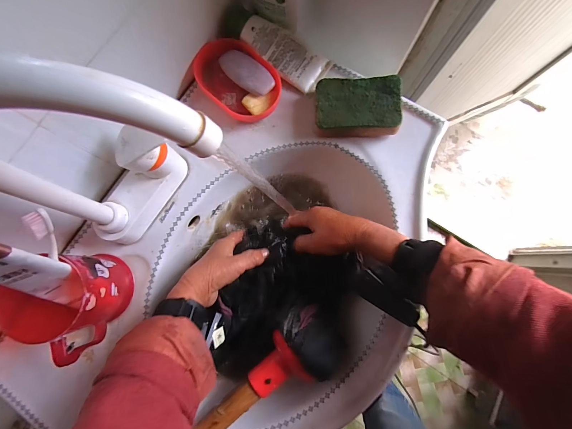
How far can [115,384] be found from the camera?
224mm

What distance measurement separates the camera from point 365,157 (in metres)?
0.386

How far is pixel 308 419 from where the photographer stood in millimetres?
329

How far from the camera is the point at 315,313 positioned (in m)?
0.353

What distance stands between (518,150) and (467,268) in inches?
64.66

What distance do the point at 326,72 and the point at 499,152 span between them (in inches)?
62.47

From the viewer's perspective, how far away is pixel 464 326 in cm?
23.7

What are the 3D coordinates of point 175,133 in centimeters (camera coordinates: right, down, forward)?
(-6.0, -4.4, 15.3)

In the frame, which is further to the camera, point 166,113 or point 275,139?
point 275,139

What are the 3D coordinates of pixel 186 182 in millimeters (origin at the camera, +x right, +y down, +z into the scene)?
(-135, -44, 384)

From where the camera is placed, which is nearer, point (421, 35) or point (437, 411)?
point (421, 35)

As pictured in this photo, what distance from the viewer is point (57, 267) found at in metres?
0.264

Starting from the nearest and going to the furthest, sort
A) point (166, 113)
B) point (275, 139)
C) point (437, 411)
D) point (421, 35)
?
point (166, 113)
point (275, 139)
point (421, 35)
point (437, 411)

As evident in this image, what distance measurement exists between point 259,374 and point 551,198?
1737mm

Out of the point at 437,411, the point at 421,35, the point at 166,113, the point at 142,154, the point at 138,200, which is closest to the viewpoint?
the point at 166,113

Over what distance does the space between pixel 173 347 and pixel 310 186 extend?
28.5 cm

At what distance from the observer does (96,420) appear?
0.662 feet

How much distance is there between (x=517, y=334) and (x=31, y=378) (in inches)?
20.10

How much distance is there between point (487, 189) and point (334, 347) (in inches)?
46.66

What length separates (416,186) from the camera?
0.369 meters

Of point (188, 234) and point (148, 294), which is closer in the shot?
point (148, 294)

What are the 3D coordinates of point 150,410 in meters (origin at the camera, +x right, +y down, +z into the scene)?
(-0.105, 0.150, 0.217)

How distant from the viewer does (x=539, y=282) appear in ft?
0.751
